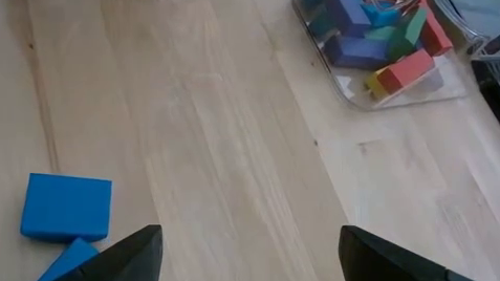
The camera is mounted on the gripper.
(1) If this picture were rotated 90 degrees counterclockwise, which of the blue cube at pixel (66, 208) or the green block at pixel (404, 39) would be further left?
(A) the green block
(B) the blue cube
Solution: (A) the green block
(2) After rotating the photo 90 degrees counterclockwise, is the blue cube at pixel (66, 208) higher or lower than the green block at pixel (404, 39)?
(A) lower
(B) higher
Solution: (A) lower
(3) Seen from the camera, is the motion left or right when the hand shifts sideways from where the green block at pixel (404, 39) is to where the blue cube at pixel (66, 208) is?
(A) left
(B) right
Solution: (A) left
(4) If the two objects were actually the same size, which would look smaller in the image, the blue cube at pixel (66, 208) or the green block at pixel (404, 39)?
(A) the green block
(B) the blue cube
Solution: (A) the green block
